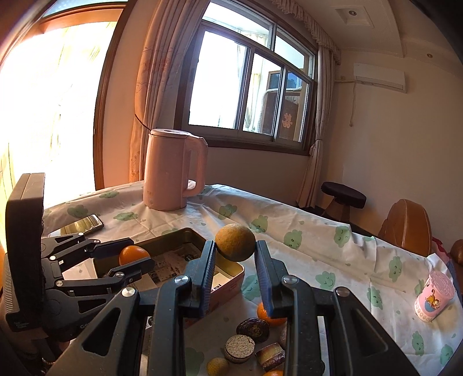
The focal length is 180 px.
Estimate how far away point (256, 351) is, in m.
0.16
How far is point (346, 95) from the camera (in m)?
1.83
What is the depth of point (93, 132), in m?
0.77
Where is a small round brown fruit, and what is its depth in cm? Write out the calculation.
Pixel: (235, 240)
Edges: (215, 242), (255, 242)
Apparent size = 255 - 215 = 40 px
Real size ≈ 2.5 cm
Distance from the camera = focal length · real size / apparent size = 180 · 2.5 / 40 = 11.2 cm
